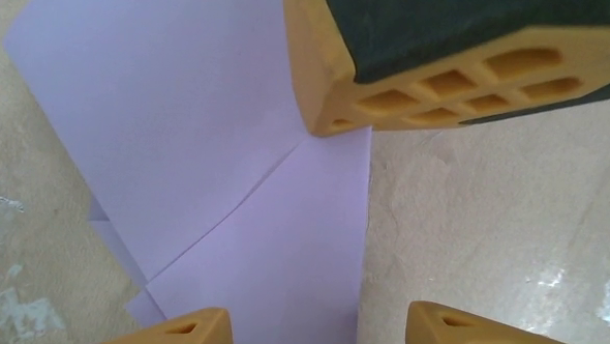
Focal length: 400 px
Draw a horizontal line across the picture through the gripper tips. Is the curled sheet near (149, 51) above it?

Yes.

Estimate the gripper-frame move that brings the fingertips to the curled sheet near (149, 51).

You'd move 3 inches left, 2 inches up and 4 inches forward.

